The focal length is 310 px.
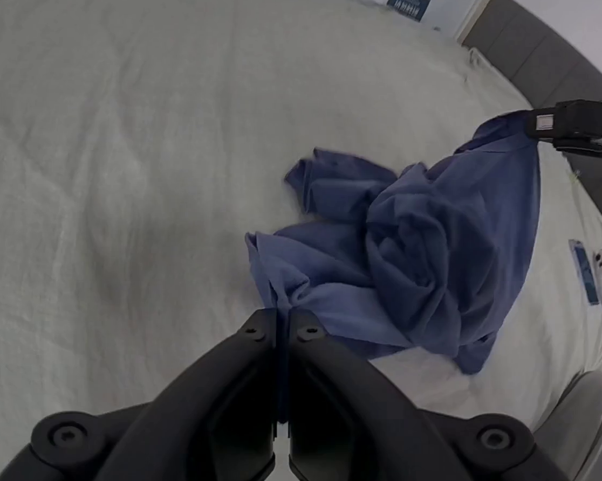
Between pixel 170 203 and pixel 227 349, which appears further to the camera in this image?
pixel 170 203

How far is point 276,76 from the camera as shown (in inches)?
15.02

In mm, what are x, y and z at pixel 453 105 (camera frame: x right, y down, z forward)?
(330, -270, 552)

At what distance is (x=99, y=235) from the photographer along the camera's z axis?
208mm

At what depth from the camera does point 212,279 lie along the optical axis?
0.234m

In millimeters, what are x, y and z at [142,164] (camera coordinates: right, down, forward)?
(-145, -66, 249)

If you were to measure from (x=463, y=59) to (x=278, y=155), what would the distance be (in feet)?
2.846

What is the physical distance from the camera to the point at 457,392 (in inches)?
10.48

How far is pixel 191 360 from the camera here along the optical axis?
0.654ft

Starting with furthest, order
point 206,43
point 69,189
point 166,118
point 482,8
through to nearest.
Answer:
point 482,8, point 206,43, point 166,118, point 69,189

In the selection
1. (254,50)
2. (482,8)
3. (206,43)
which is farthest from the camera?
(482,8)

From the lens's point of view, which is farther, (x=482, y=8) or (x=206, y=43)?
(x=482, y=8)

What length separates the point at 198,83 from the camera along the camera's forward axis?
321 mm

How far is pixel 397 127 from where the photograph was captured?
0.428 metres

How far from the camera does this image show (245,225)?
265mm

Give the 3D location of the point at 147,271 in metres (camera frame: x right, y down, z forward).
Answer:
(-0.115, 0.028, 0.215)

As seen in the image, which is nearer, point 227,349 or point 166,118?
point 227,349

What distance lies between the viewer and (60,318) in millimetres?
171

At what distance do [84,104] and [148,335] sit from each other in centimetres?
24.6

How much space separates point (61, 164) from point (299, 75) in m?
0.339

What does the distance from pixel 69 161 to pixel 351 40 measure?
58.4 centimetres

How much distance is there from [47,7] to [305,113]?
0.499m

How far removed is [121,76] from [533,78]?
109.2cm
